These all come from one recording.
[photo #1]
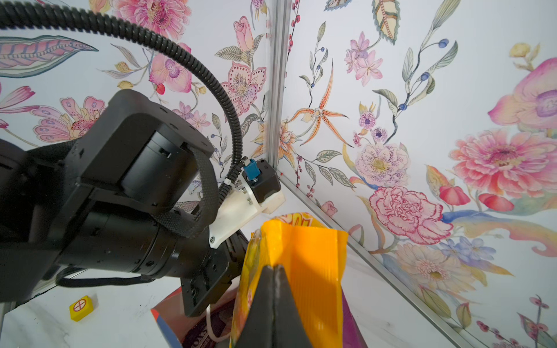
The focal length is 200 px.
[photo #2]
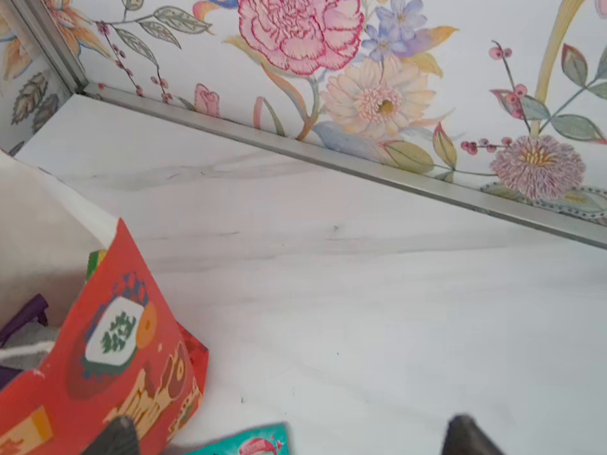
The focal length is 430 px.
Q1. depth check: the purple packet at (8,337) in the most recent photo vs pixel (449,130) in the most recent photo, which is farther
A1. pixel (449,130) in the most recent photo

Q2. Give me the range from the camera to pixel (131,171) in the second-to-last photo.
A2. 12.1 centimetres

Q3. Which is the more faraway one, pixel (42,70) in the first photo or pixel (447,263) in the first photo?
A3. pixel (447,263) in the first photo

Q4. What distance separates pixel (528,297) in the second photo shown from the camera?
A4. 44.7 centimetres

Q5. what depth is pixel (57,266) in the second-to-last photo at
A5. 12.1 centimetres

